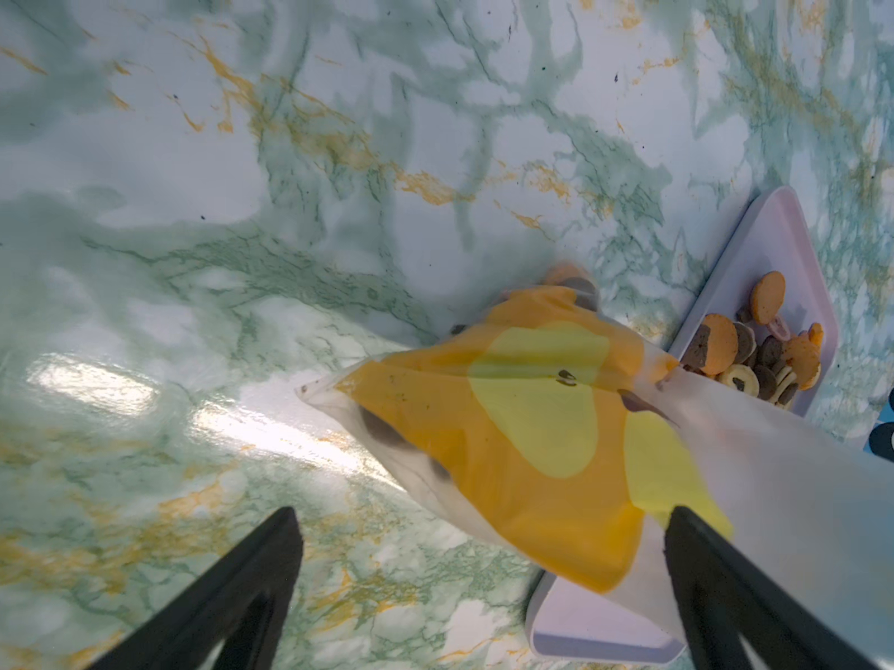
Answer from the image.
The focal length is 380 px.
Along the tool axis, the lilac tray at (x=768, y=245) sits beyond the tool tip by twenty-five centimetres.
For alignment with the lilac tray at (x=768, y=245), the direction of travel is right.
